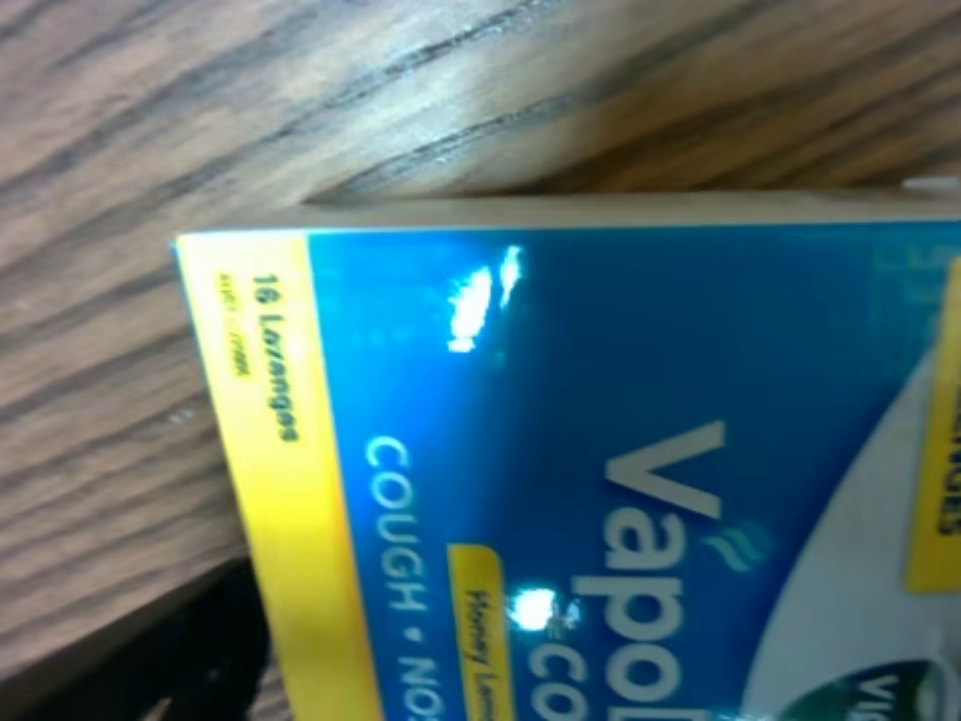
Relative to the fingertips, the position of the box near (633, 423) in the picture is higher.
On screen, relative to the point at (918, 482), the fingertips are lower.
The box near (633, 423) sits 60 millimeters from the camera.
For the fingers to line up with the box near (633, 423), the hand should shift 7 millimeters to the right.
